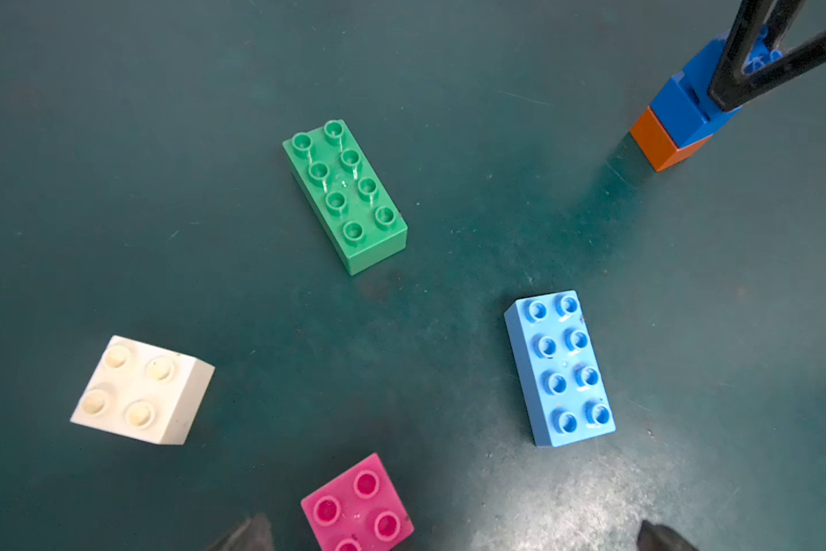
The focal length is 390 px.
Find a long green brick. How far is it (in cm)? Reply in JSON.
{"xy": [339, 181], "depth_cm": 17.9}
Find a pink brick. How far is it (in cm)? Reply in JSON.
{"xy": [354, 511], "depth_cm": 14.3}
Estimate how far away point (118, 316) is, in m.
0.164
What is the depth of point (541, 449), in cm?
17.9
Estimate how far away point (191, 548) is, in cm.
14.7
